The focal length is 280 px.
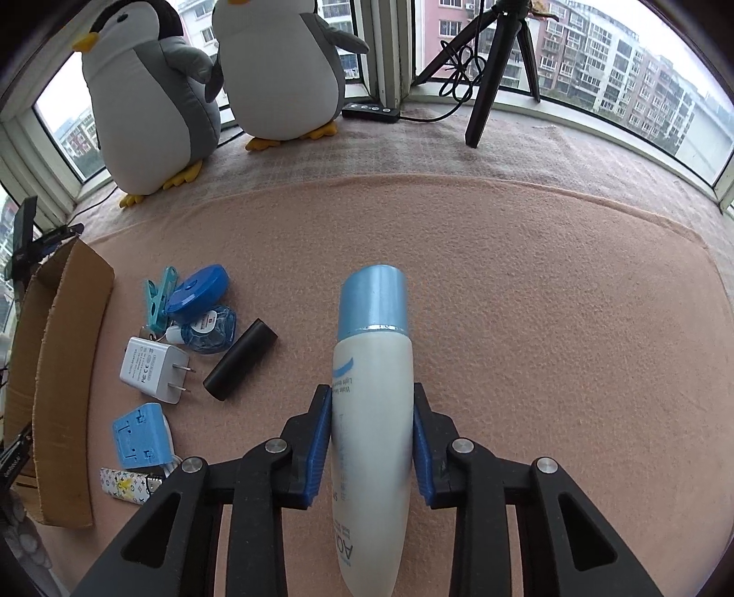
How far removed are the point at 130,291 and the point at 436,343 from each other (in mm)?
258

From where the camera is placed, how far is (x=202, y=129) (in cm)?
22.3

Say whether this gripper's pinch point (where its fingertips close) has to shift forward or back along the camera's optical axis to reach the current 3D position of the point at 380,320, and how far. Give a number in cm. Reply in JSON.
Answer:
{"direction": "back", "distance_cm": 2.4}

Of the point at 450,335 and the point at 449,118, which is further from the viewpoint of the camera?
the point at 449,118

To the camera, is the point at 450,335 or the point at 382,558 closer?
the point at 382,558

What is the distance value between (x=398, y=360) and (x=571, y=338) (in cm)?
12.3

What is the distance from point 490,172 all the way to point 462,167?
2.6cm

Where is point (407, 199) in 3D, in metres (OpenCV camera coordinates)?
(0.029, -0.089, 0.199)

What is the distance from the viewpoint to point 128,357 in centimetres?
13.8

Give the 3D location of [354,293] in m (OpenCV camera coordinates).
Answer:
(-0.006, -0.010, 0.115)

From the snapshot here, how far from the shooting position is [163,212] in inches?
9.24

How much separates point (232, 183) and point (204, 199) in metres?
0.033

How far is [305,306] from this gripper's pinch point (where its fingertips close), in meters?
0.069

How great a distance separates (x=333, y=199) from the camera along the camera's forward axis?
20.4 cm

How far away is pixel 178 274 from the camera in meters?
0.189

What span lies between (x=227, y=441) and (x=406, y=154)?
26.4 cm

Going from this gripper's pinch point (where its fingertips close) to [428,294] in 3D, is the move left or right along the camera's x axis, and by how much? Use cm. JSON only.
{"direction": "right", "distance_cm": 3.4}

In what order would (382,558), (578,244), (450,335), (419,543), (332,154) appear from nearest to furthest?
(382,558) → (419,543) → (450,335) → (578,244) → (332,154)

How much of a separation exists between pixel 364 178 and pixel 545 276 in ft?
0.510

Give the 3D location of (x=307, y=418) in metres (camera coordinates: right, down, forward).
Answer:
(-0.021, 0.034, 0.092)

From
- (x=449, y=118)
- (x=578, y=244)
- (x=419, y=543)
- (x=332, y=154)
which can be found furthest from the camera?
(x=449, y=118)

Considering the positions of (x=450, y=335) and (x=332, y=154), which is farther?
(x=332, y=154)

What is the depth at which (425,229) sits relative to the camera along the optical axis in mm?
185

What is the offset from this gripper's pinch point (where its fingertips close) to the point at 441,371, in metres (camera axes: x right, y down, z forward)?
(0.037, -0.008, 0.015)

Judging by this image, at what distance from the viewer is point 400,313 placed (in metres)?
0.111

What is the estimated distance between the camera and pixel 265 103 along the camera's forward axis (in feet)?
0.669

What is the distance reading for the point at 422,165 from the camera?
0.720 ft
